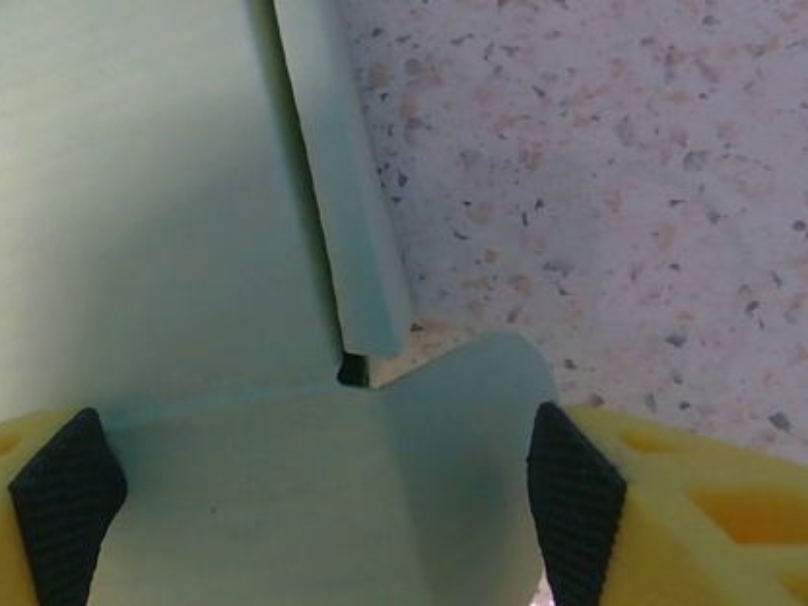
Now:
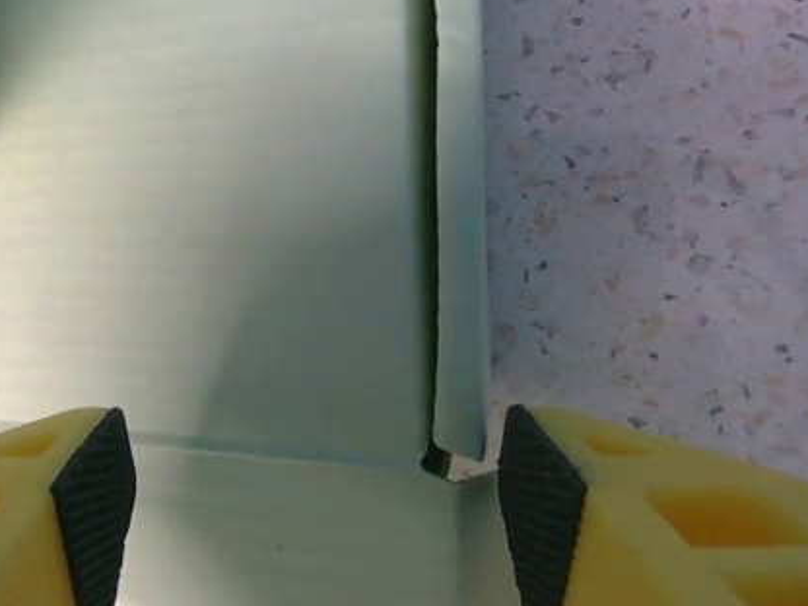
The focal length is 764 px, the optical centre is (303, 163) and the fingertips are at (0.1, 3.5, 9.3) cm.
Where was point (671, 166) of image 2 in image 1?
[640, 70]
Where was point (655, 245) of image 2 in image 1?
[646, 154]
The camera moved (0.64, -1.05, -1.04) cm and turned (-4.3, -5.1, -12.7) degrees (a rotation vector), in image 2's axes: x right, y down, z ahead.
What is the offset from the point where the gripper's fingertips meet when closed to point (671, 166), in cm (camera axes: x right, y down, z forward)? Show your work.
Same point in image 1: (640, 70)
Lens distortion: small
With the camera's turn undone = (640, 70) rotated by (4.3, 5.1, 12.7) degrees = (747, 95)
Disparity in x = 747 - 671 = 76 px
Pixels from centre = 747 - 303 = 444 px
Depth = (focal length × move right - pixels from centre × move ahead) / disparity = (764 × 0.64 - 444 × (-1.04)) / 76 = (488.96 - (-461.76)) / 76 = 950.72 / 76 = 12.5 cm
Right of the camera = (x - centre x) × depth / focal length = (671 - 303) × 12.5 / 764 = 6.0 cm
Down from the camera = (y - centre y) × depth / focal length = (166 - 163) × 12.5 / 764 = 0.0 cm
From the fingertips = (right, down, depth) - fingertips = (6.0, 0.0, 12.5) - (0.1, 3.5, 9.3) = (5.9, -3.5, 3.2) cm
Between the fingers? no
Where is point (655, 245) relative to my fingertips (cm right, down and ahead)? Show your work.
Same point in image 1: (646, 154)
Lens distortion: small
With the camera's turn undone = (646, 154) rotated by (4.3, 5.1, 12.7) degrees = (730, 182)
Disparity in x = 730 - 655 = 75 px
Pixels from centre = 730 - 303 = 427 px
Depth = (focal length × move right - pixels from centre × move ahead) / disparity = (764 × 0.64 - 427 × (-1.04)) / 75 = (488.96 - (-444.08)) / 75 = 933.04 / 75 = 12.4 cm
Right of the camera = (x - centre x) × depth / focal length = (655 - 303) × 12.4 / 764 = 5.7 cm
Down from the camera = (y - centre y) × depth / focal length = (245 - 163) × 12.4 / 764 = 1.3 cm
From the fingertips = (right, down, depth) - fingertips = (5.7, 1.3, 12.4) - (0.1, 3.5, 9.3) = (5.6, -2.2, 3.1) cm
Between the fingers? no
